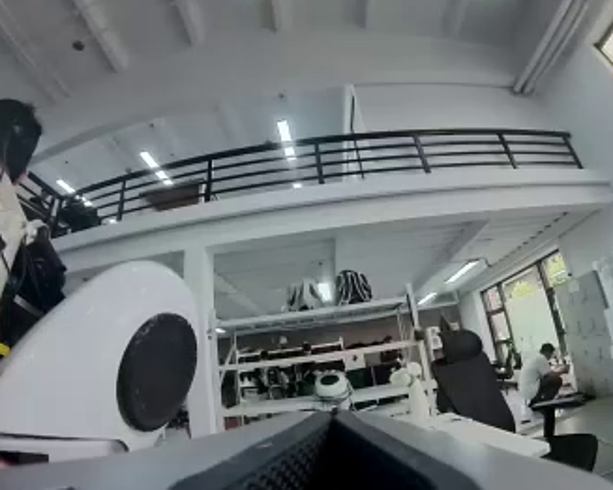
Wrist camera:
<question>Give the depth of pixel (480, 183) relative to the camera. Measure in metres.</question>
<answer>Close to 2.675 m.</answer>
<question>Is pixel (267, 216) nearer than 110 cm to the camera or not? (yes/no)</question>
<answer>No.</answer>
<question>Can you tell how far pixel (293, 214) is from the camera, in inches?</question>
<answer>Its depth is about 110.9 in.</answer>
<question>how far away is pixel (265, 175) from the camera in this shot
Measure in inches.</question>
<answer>Somewhere near 136.5 in.</answer>
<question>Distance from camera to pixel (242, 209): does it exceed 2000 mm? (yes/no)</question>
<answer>Yes.</answer>
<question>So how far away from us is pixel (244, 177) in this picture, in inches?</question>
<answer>Roughly 130.9 in.</answer>
